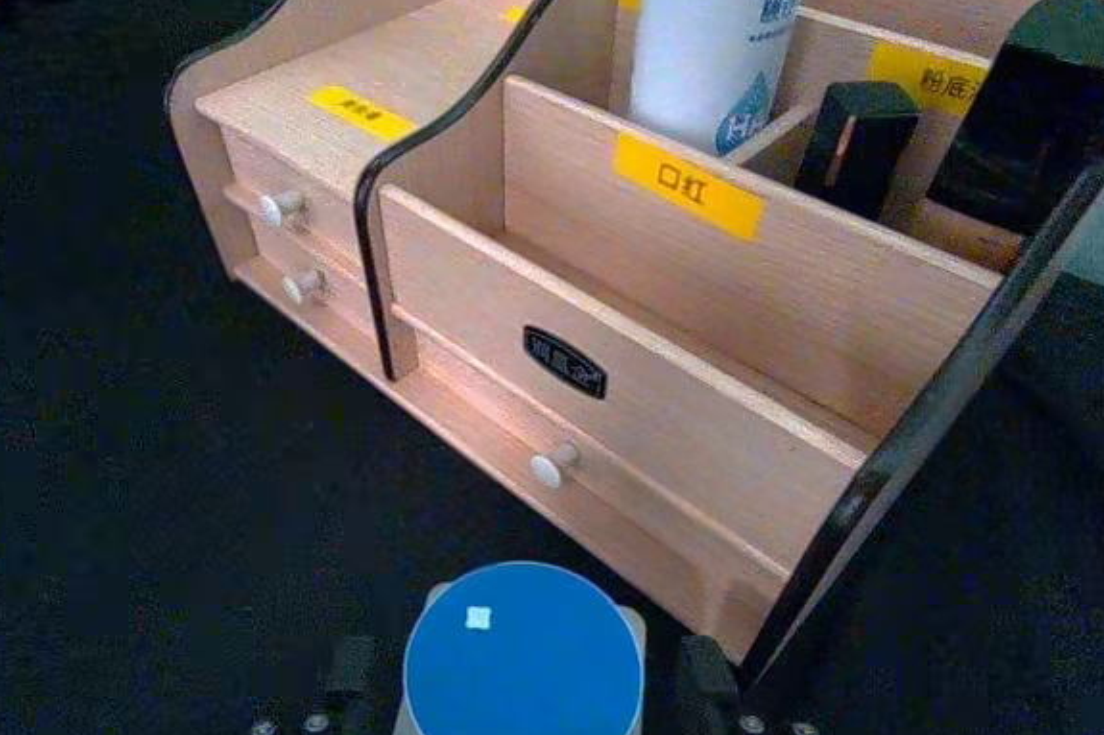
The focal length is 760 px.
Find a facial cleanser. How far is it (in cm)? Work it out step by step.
Pixel: (719, 47)
Endpoints: (637, 40), (783, 60)
Apparent size = √((783 - 637)² + (60 - 40)²) = 147 px
Physical size ≈ 4.2 cm
Distance from the camera = focal length · physical size / apparent size = 760 · 4.2 / 147 = 21.7 cm
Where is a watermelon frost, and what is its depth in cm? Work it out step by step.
Pixel: (521, 680)
Endpoints: (402, 696), (644, 696)
Apparent size = 644 - 402 = 242 px
Physical size ≈ 5.2 cm
Distance from the camera = focal length · physical size / apparent size = 760 · 5.2 / 242 = 16.3 cm
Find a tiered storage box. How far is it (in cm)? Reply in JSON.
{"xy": [690, 327], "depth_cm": 25.0}
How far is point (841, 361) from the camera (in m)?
0.215
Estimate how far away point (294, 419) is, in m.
0.293
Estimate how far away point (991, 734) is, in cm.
20.8
